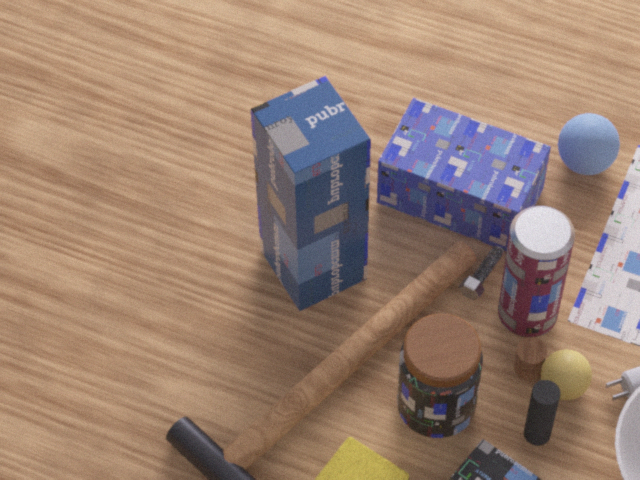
1. How far away from the viewer does the can located at (535, 270) sit? Report lengths in meters. Reply in plain English.
It's about 1.36 m away.
2. How far back from the lens is the ball located at (568, 373)? Report lengths in meters. Reply in plain English.
Close to 1.39 m.
3. depth from camera for the cylinder located at (530, 358)
Report lengths in meters. Reply in plain English.
Close to 1.41 m.
4. Report the depth value at the box located at (312, 191). Report lengths in meters. Reply in plain English.
Maybe 1.33 m.
5. how far apart the spot at pixel (206, 218) and the spot at pixel (294, 13)
Report lengths in meters. Reply in plain English.
Around 0.26 m.
